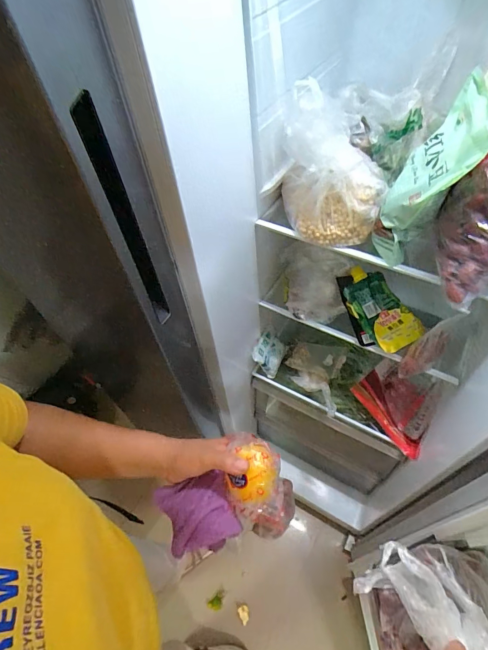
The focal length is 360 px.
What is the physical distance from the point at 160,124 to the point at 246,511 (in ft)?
1.41

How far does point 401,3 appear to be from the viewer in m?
0.58

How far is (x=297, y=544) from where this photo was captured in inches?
45.88

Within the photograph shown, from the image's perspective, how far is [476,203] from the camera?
0.45 m

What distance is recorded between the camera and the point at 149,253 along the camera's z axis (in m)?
0.47

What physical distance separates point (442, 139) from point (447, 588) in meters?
0.54

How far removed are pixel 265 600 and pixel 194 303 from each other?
1.00 m

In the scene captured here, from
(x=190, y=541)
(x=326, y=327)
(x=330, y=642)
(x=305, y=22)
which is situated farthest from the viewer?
(x=330, y=642)

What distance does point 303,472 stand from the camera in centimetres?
119.0

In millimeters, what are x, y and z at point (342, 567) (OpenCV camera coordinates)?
(303, 750, 1101)

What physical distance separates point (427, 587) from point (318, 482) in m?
0.80

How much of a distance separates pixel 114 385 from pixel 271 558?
2.461 ft

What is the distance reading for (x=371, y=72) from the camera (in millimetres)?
645

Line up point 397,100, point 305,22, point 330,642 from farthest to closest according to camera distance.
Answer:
point 330,642 > point 397,100 > point 305,22

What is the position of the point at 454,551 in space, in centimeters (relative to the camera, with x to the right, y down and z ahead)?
(26.1, 28.2, 44.3)

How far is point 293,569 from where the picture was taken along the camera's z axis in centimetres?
112.4

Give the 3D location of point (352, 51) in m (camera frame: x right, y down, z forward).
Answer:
(0.178, -0.448, 0.603)

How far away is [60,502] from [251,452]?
0.19 metres

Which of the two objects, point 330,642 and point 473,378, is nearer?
point 473,378

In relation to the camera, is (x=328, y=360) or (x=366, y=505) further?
(x=366, y=505)

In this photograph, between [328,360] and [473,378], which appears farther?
[328,360]

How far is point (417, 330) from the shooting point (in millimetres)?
679

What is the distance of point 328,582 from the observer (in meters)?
1.08
